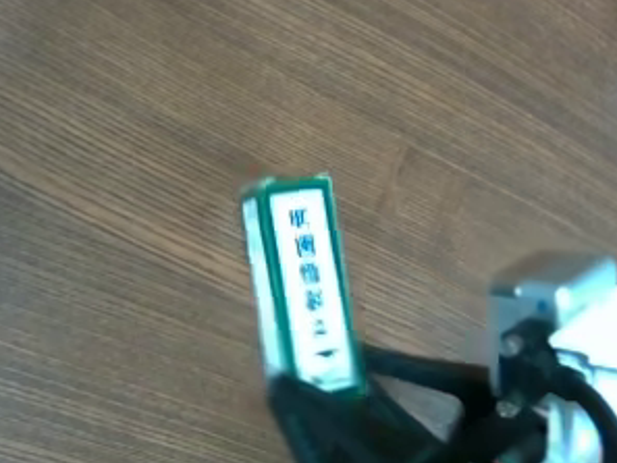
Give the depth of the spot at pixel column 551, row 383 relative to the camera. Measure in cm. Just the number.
19.3

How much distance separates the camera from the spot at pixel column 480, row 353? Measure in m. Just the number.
0.337

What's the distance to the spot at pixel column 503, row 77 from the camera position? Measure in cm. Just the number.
35.7

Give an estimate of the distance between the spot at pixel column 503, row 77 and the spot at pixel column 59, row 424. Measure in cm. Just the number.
27.0

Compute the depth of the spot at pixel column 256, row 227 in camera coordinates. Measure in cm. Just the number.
27.6

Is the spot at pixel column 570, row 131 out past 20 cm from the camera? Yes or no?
yes

